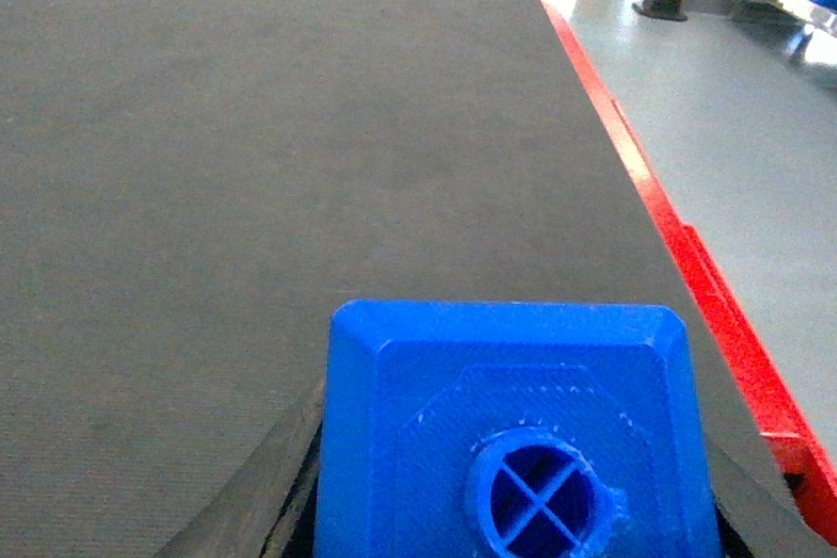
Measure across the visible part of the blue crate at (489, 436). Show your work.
Real span: about 4.3 cm
Opposite edges: (323, 436), (701, 436)
Span in pixels = 701 - 323 = 378 px
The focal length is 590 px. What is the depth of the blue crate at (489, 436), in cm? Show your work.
Distance from the camera = focal length * real span / span in pixels = 590 * 4.3 / 378 = 6.7 cm
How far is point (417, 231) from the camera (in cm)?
48.9
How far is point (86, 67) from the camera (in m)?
0.669
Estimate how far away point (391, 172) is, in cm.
56.2
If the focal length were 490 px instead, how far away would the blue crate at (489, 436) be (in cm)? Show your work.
Distance from the camera = focal length * real span / span in pixels = 490 * 4.3 / 378 = 5.6 cm
